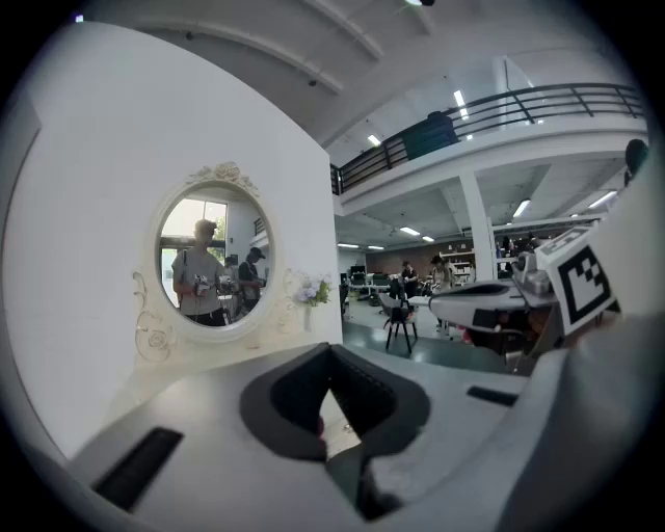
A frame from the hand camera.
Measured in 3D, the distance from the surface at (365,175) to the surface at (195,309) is 141.6 inches.
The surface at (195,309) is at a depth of 18.2 inches.
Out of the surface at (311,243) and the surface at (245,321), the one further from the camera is the surface at (311,243).
